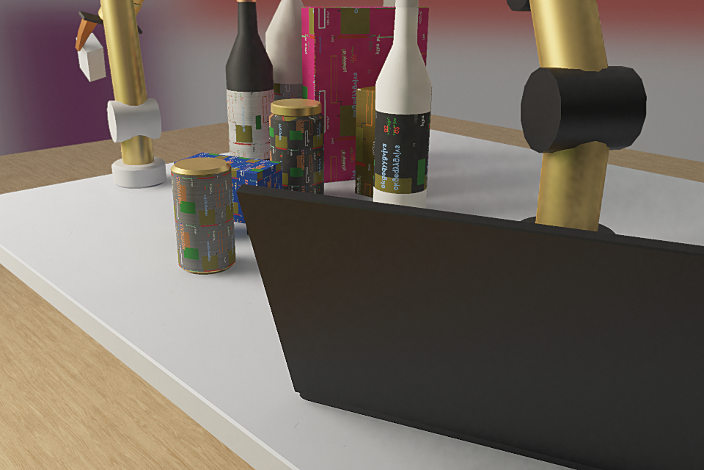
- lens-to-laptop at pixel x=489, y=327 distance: 40.8 cm.
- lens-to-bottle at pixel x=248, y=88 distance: 107.0 cm.
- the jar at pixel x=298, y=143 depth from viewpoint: 98.3 cm.
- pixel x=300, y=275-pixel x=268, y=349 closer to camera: Pixel x=300, y=275.
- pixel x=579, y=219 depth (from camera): 77.9 cm.
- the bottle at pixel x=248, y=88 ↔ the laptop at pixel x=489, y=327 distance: 76.1 cm.
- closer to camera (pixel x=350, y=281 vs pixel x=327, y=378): Pixel x=350, y=281.
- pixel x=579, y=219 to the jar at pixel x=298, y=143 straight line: 41.1 cm.
